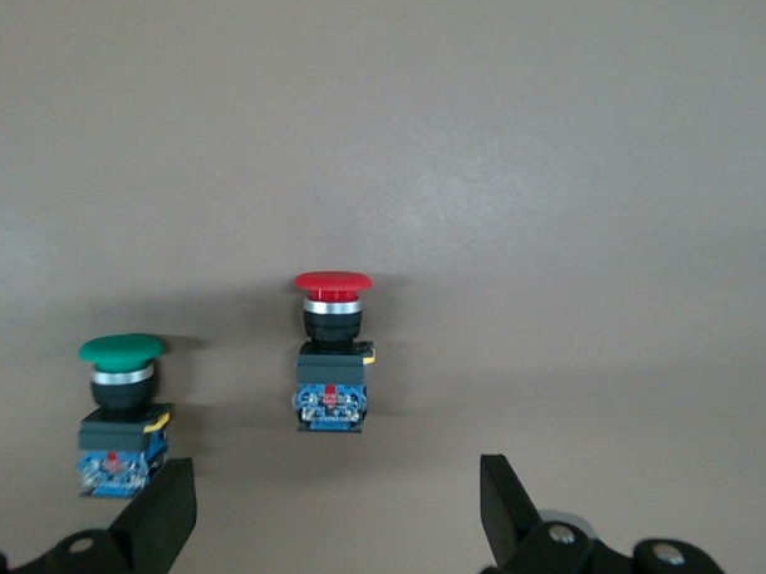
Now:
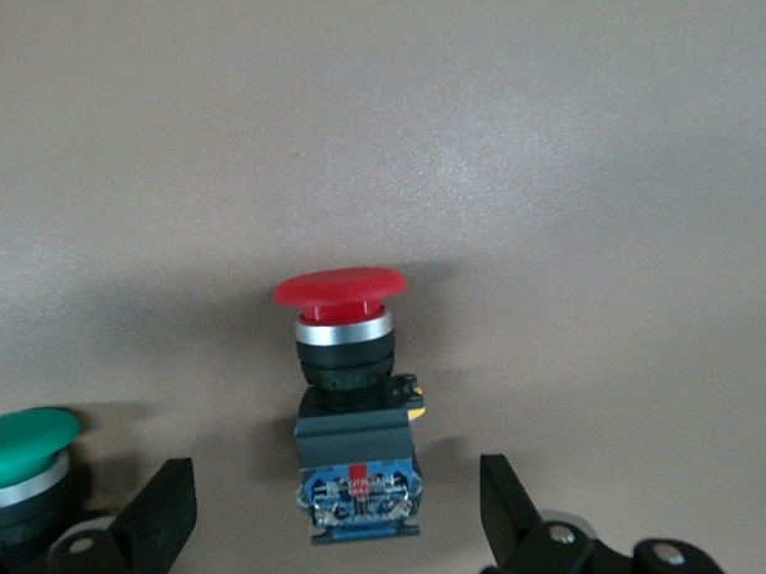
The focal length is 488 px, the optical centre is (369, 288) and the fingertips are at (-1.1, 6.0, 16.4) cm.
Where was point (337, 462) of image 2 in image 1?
[318, 382]
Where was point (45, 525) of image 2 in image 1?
[137, 402]
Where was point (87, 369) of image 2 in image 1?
[169, 315]
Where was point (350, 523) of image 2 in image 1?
[322, 420]
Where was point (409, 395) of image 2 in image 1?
[366, 350]
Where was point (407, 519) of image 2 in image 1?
[355, 423]
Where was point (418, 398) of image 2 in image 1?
[371, 352]
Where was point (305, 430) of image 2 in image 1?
[302, 361]
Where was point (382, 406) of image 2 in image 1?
[348, 353]
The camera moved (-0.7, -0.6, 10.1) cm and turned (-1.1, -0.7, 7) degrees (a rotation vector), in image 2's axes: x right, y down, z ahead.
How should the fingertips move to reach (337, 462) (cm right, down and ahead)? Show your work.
In image 1: (318, 382)
Lens distortion: small
Corrected for the turn = (318, 382) rotated by (1.1, 0.7, -7) degrees = (335, 377)
Parallax in y = 377 - 462 = -85 px
Pixels from centre = 377 - 288 = 89 px
Depth = (focal length × move down - pixels from centre × move ahead) / parallax = (488 × (-0.6) - 89 × 10.1) / (-85) = (-292.8 - 898.9) / (-85) = -1191.7 / (-85) = 14.0 cm
Right of the camera = (x - centre x) × depth / focal length = (337 - 369) × 14.0 / 488 = -0.9 cm
Down from the camera = (y - centre y) × depth / focal length = (462 - 288) × 14.0 / 488 = 5.0 cm
From the fingertips = (right, down, depth) - fingertips = (-0.9, 5.0, 14.0) - (-1.1, 6.0, 16.4) = (0.2, -1.0, -2.4) cm
Between the fingers? maybe
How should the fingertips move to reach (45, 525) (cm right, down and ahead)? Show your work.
In image 1: (137, 402)
Lens distortion: small
Corrected for the turn = (137, 402) rotated by (1.1, 0.7, -7) degrees = (160, 418)
Parallax in x = 160 - 45 = 115 px
Pixels from centre = 160 - 369 = -209 px
Depth = (focal length × move right - pixels from centre × move ahead) / parallax = (488 × (-0.7) - (-209) × 10.1) / 115 = (-341.6 - (-2110.9)) / 115 = 1769.3 / 115 = 15.4 cm
Right of the camera ≈ -10.4 cm
Down from the camera ≈ 7.6 cm
From the fingertips = (right, down, depth) - fingertips = (-10.4, 7.6, 15.4) - (-1.1, 6.0, 16.4) = (-9.3, 1.6, -1.0) cm
Between the fingers? no
